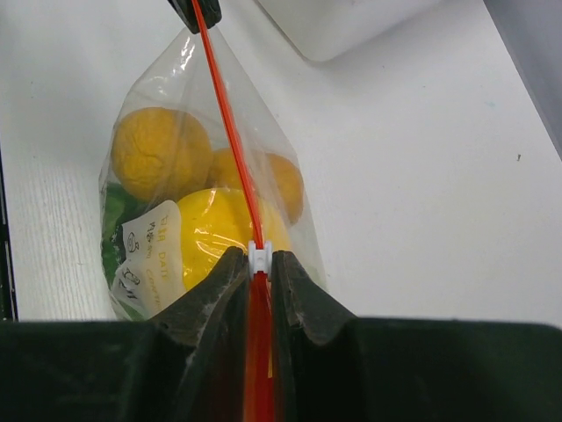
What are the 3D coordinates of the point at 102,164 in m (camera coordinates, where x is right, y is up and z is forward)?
(-0.189, 0.049, 0.393)

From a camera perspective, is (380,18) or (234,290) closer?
(234,290)

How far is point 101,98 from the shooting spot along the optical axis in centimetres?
41.3

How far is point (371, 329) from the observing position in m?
0.03

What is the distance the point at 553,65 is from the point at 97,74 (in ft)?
2.08

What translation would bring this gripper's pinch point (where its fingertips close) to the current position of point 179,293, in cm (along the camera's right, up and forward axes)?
(-3.4, -1.6, 0.5)

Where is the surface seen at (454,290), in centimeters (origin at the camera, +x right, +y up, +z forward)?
(20.2, -9.3, 44.8)

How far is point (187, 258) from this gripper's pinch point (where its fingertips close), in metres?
0.03

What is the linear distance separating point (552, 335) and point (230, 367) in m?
0.07

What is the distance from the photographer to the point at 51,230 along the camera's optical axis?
0.36 meters

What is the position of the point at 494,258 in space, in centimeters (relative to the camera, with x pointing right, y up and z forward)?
(26.4, -5.9, 47.5)

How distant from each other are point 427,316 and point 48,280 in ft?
1.30

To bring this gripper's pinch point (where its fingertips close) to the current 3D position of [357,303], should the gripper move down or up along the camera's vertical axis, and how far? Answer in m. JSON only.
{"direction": "down", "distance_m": 0.083}

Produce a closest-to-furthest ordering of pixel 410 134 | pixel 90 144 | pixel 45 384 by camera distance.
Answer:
pixel 45 384 < pixel 90 144 < pixel 410 134

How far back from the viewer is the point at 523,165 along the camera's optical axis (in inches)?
20.83

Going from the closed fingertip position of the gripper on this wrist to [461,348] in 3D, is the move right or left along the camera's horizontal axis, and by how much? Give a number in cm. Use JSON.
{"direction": "right", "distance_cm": 2.3}

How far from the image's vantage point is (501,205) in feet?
1.64

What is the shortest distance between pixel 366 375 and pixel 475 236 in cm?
50.3

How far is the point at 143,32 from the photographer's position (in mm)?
450

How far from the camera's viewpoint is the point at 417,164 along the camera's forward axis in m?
0.49

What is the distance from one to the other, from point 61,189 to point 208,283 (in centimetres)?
34.2

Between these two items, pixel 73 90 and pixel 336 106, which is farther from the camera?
pixel 336 106

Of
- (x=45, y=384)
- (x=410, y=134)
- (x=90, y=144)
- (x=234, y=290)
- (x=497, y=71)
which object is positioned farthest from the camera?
(x=497, y=71)

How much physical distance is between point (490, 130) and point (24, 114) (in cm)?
58.2

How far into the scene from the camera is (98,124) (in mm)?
404

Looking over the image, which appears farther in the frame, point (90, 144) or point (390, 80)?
point (390, 80)

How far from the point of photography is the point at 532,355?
0.03 m
